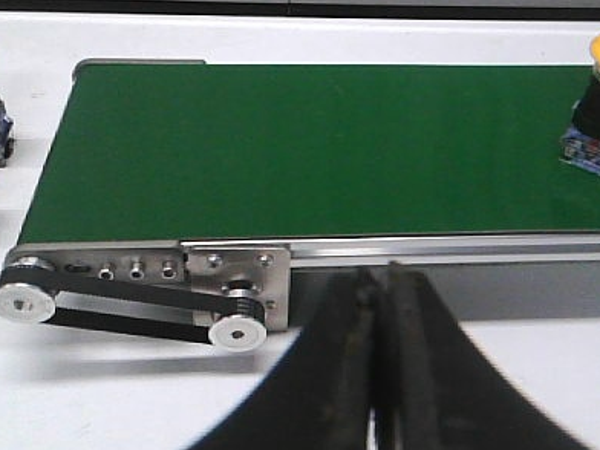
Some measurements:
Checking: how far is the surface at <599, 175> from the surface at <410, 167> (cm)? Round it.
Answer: Approximately 10 cm
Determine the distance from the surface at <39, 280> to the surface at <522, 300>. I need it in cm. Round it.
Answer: Approximately 26 cm
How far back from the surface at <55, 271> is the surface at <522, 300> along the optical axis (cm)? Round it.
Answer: Approximately 7 cm
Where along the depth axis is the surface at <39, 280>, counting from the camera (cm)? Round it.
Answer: Approximately 35 cm
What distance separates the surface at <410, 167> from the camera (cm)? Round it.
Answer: Approximately 41 cm
